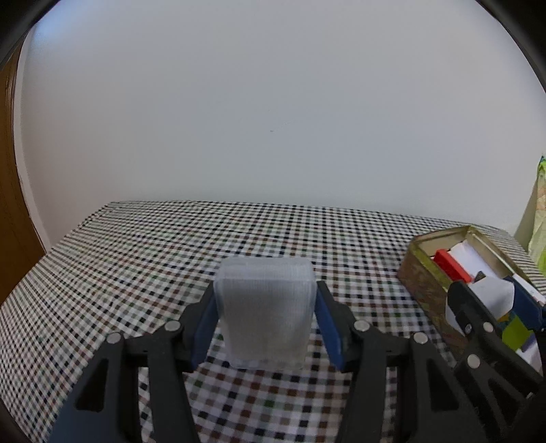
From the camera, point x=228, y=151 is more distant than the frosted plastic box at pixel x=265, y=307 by 273 millimetres.
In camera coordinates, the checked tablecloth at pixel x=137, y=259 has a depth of 245 millimetres.
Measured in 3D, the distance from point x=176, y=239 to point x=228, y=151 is 193 millimetres.
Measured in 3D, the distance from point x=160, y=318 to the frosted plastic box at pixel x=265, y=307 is 132 millimetres.
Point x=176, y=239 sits 286 millimetres from the camera.
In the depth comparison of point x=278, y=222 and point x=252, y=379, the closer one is point x=252, y=379.
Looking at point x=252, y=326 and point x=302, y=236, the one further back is point x=302, y=236.
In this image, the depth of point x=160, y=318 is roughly 172 millimetres.
